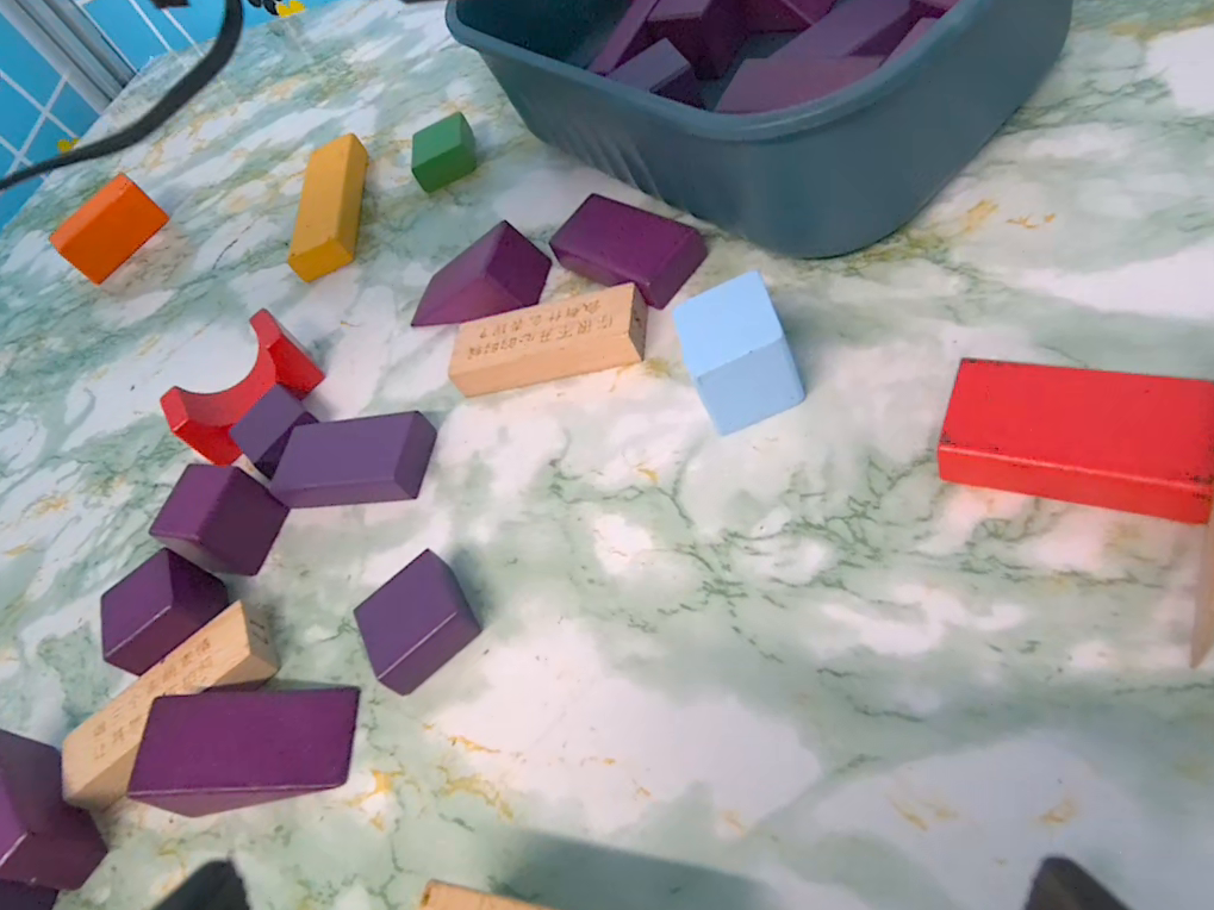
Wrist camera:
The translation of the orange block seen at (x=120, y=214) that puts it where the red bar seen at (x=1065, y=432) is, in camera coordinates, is 0.410 metres right, 0.129 metres down and 0.282 metres back.
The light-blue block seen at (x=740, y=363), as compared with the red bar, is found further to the left in the image.
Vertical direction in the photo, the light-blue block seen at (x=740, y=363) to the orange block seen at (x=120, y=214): up.
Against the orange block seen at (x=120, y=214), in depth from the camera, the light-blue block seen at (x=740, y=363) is closer.
